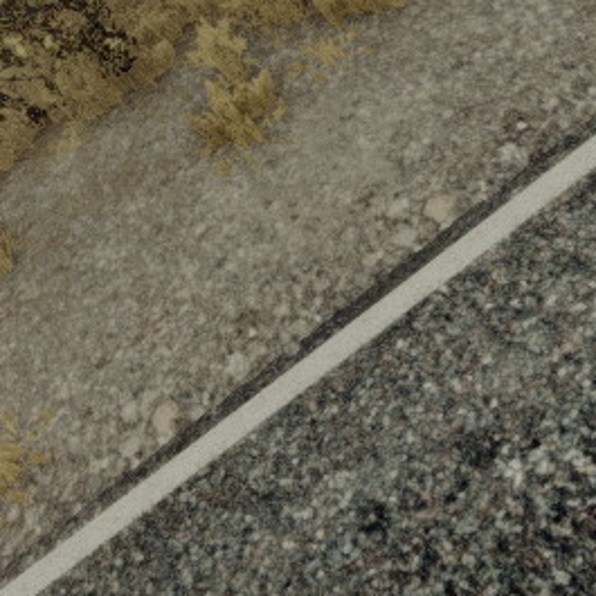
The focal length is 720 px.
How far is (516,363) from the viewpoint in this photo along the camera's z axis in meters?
3.32

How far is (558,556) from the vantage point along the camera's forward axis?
9.48 feet

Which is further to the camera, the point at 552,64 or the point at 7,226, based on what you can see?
the point at 7,226

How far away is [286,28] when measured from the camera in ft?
18.0

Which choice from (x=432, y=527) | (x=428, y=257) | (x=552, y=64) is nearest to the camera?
(x=432, y=527)

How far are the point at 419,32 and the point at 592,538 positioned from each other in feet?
11.2

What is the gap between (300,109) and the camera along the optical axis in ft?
16.4

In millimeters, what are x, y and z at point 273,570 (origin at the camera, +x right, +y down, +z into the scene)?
(-112, 1195, 3378)

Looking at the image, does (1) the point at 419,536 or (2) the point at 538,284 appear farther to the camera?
(2) the point at 538,284

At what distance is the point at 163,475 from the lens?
391 centimetres

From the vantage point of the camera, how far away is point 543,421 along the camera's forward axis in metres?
3.15

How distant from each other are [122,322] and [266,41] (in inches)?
97.8

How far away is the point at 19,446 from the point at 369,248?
2.45 meters

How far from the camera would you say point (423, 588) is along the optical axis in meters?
3.06

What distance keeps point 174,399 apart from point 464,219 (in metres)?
1.95

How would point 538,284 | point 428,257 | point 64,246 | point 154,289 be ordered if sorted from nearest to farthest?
point 538,284
point 428,257
point 154,289
point 64,246

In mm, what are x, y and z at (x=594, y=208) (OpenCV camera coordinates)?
(1464, -458, 3522)

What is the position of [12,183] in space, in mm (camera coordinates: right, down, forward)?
(-2460, -1010, 6119)

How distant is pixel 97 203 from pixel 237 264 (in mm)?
1528

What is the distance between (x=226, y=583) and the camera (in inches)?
136

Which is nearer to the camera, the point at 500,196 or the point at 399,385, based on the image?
the point at 399,385

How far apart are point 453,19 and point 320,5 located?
95 centimetres

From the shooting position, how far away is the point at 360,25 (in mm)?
5137
